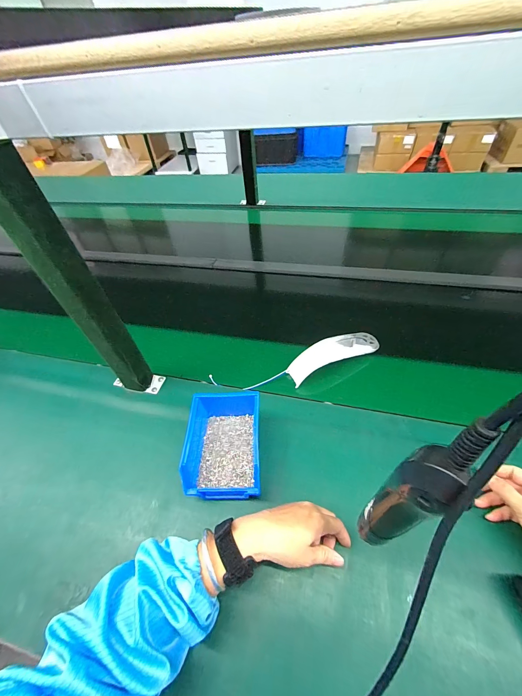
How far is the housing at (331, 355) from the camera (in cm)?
55.6
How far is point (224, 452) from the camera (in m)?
0.40
